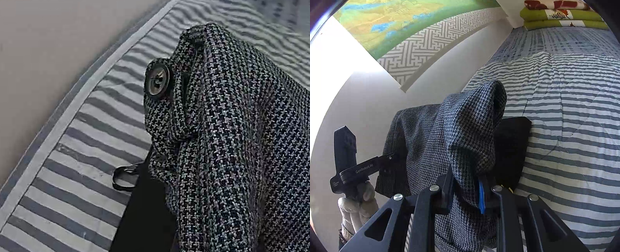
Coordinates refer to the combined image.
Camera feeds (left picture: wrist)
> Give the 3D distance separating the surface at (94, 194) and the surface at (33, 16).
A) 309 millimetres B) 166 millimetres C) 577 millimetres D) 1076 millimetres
B) 166 millimetres
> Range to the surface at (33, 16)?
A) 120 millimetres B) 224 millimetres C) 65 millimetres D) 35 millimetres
B) 224 millimetres
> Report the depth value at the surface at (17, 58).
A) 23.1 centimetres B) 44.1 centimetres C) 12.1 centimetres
A) 23.1 centimetres
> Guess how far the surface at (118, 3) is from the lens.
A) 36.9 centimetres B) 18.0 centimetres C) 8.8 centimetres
A) 36.9 centimetres
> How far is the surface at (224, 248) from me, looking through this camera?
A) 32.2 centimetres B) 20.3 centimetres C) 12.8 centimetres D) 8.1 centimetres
D) 8.1 centimetres
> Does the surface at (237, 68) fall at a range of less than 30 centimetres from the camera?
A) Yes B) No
A) Yes
